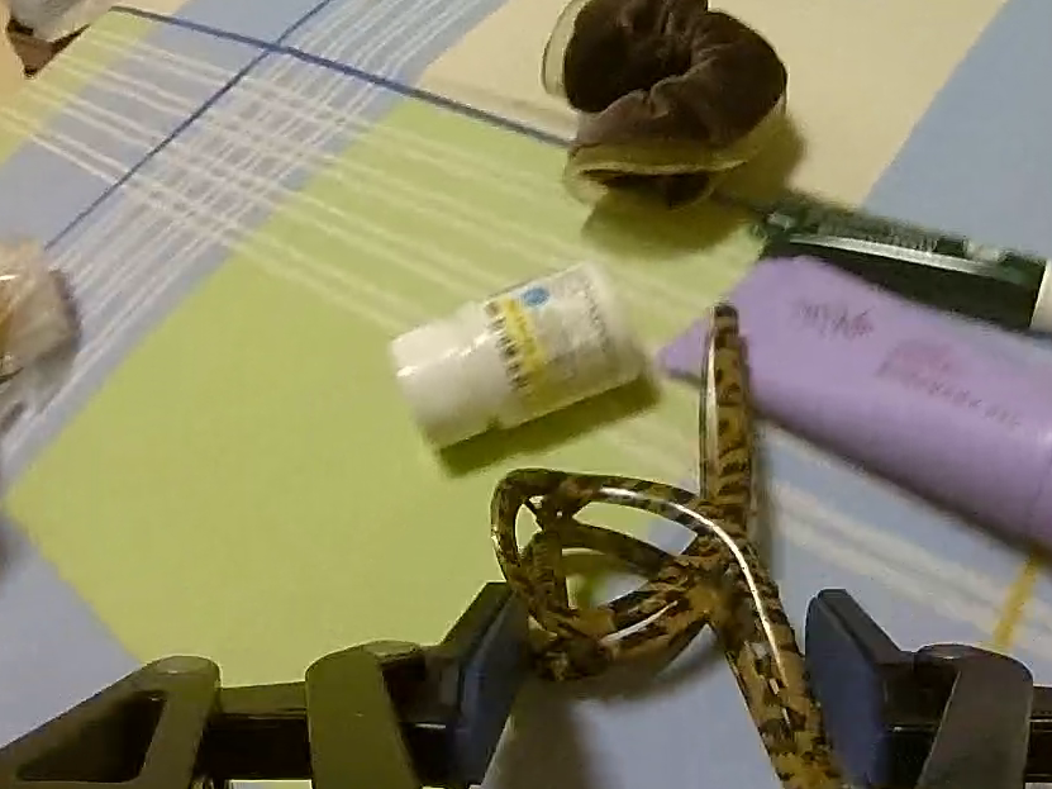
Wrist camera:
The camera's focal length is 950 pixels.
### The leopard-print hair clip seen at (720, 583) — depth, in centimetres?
I'd estimate 15.0 centimetres.

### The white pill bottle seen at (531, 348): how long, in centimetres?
4.7 centimetres end to end.

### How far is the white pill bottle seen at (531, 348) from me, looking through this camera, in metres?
That's 0.185 metres.

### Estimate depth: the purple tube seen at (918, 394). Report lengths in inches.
Somewhere near 6.9 inches.

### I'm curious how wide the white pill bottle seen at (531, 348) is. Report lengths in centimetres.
Approximately 2.6 centimetres.

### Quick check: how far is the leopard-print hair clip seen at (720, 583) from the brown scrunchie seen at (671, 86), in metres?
That's roughly 0.119 metres.

